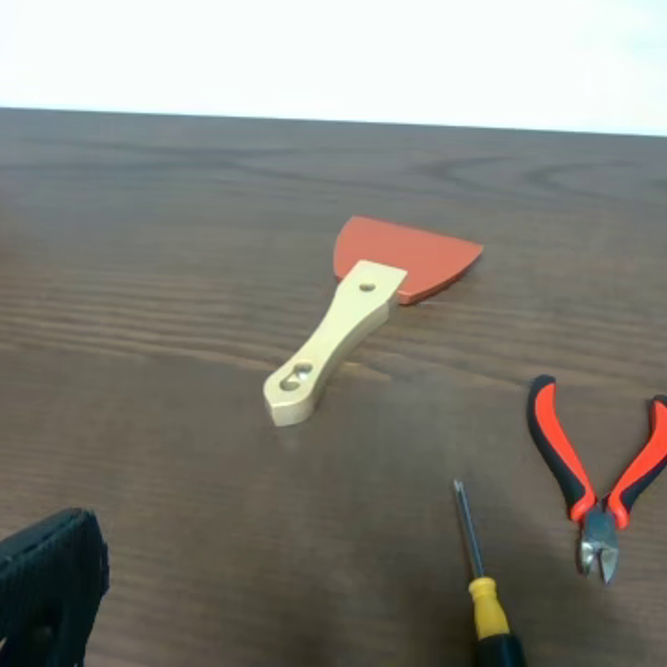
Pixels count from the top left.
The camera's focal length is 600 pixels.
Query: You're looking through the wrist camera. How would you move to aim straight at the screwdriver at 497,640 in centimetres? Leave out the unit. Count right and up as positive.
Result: (3.5, -11.8)
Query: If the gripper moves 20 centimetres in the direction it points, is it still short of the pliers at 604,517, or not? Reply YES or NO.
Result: NO.
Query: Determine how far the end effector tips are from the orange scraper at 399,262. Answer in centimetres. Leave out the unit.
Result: 30.2
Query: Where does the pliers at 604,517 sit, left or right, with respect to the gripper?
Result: right
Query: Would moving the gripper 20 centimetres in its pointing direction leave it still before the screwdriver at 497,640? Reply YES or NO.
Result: NO.
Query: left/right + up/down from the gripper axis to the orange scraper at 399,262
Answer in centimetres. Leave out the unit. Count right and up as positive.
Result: (-0.1, -5.6)
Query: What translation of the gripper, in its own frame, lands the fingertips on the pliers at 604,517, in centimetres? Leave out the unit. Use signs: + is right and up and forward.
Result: (8.7, -10.8, 12.3)
